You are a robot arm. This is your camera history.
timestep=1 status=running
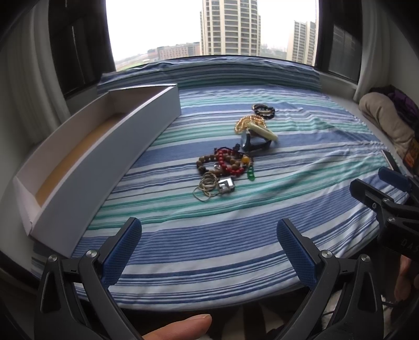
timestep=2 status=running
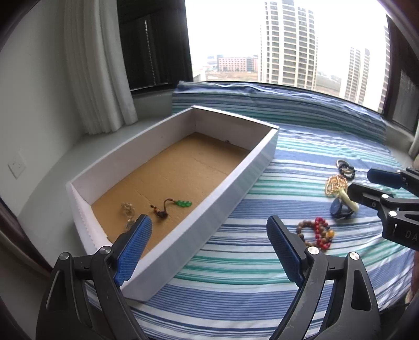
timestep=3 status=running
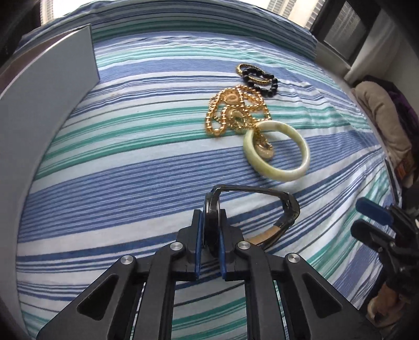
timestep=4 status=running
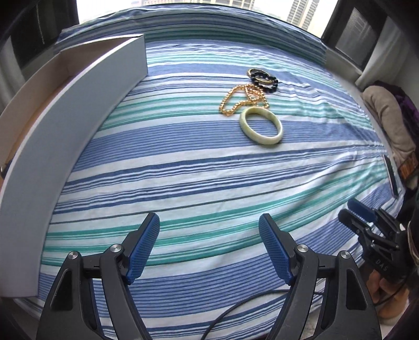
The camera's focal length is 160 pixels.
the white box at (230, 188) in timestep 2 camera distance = 26.5 centimetres
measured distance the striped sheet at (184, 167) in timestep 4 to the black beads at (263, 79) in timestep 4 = 30.0 centimetres
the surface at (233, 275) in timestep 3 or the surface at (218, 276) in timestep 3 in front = The surface at (233, 275) in timestep 3
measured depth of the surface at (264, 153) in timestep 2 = 34.9 centimetres
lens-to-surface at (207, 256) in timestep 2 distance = 26.2 centimetres
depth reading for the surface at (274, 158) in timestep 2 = 45.0 centimetres
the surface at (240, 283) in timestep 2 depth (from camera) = 21.9 centimetres
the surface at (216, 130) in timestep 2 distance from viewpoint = 52.9 centimetres
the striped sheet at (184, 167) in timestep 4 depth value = 20.4 centimetres
